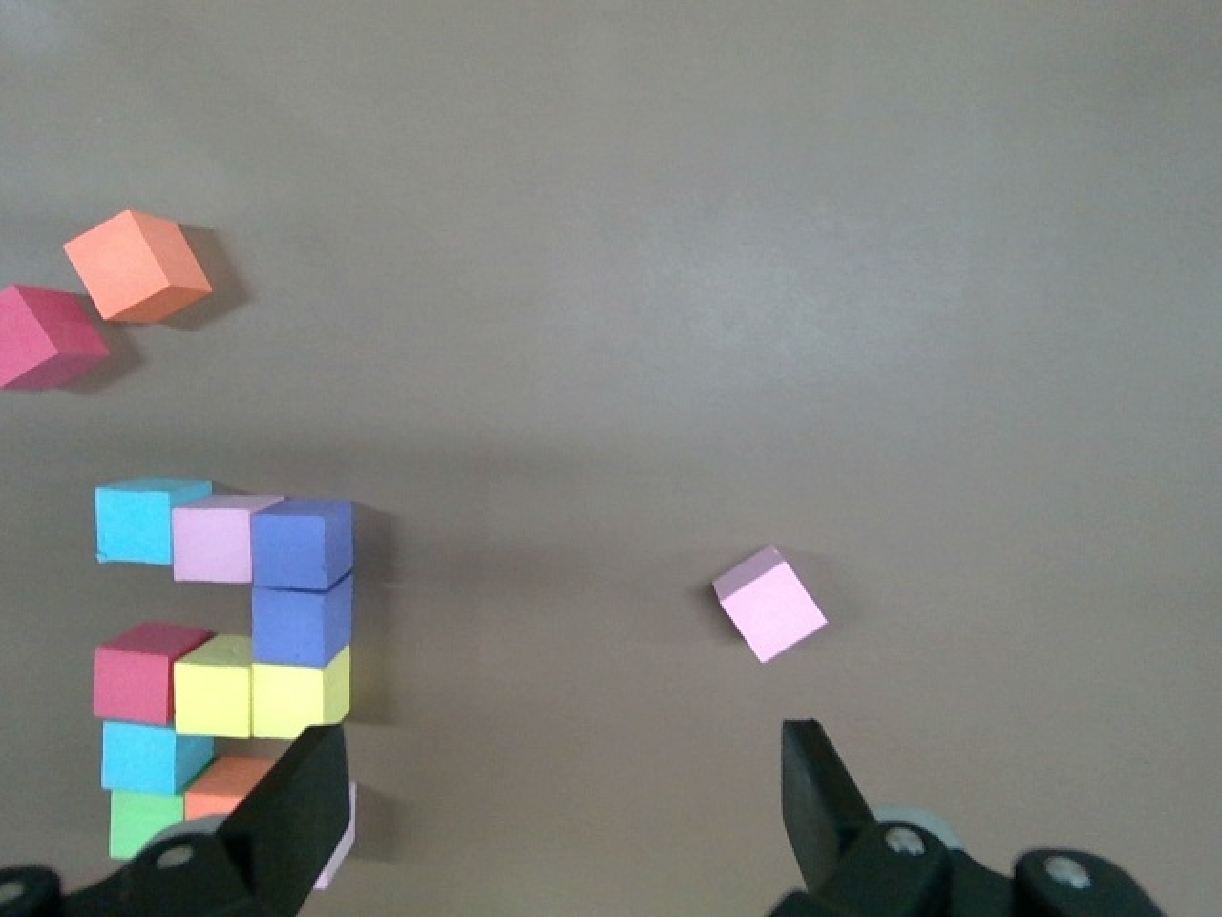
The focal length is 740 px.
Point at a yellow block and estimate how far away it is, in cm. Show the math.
Pixel: (294, 696)
Edge pixels: (254, 692), (350, 692)
Size in pixels = 350 - 254 = 96 px
Actual size ~ 7.5 cm
Depth = focal length * actual size / size in pixels = 740 * 7.5 / 96 = 57.8 cm
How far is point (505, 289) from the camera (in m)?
0.601
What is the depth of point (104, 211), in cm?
60.2
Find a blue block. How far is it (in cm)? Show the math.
Pixel: (146, 759)
Edge pixels: (154, 791), (159, 726)
Size in pixels = sqrt((159 - 154)**2 + (791 - 726)**2) = 65 px
Actual size ~ 5.5 cm
Depth = focal length * actual size / size in pixels = 740 * 5.5 / 65 = 62.6 cm
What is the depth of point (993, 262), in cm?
58.6
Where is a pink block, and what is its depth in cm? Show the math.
Pixel: (766, 600)
Edge pixels: (742, 564), (794, 642)
Size in pixels = sqrt((794 - 742)**2 + (642 - 564)**2) = 94 px
Actual size ~ 7.2 cm
Depth = focal length * actual size / size in pixels = 740 * 7.2 / 94 = 56.7 cm
